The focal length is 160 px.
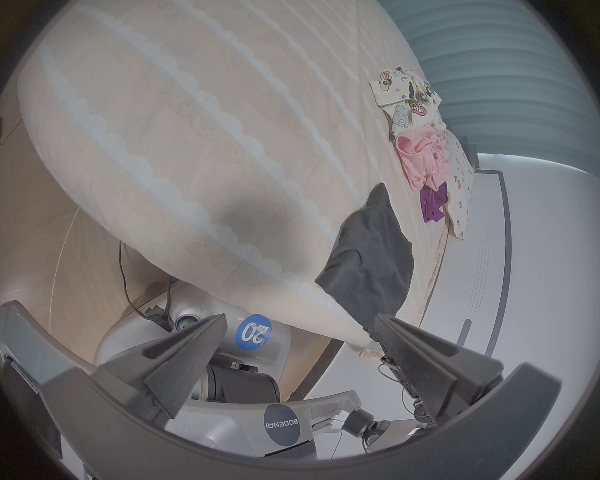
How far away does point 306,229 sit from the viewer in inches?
7.08

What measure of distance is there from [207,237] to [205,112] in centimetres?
10.6

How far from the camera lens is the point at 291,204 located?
164 millimetres

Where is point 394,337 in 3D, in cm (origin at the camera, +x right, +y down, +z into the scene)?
(4.9, 5.1, 6.9)

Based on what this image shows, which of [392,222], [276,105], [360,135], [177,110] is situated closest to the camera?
[177,110]

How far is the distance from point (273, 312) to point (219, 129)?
0.198 m

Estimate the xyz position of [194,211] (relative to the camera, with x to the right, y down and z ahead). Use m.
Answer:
(-0.082, -0.022, 0.113)

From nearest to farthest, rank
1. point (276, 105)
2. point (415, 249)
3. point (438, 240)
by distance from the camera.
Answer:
point (276, 105)
point (415, 249)
point (438, 240)

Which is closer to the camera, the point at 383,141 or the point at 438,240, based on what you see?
the point at 383,141

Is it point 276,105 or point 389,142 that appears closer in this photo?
point 276,105

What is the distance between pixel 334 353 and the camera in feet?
2.930

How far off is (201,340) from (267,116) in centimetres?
18.2

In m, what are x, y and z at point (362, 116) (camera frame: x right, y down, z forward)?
(0.100, -0.197, 0.210)

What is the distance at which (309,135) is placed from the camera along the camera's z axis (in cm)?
16.4

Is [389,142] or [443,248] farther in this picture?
[443,248]

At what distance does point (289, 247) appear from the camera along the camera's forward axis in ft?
0.558

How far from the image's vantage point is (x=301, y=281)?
188 mm

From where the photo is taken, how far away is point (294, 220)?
0.554ft

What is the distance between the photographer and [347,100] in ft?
0.613

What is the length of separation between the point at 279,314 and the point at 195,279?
0.109 m

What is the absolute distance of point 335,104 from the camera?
0.177 meters

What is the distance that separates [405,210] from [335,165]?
0.870 ft

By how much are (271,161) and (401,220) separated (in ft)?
1.085
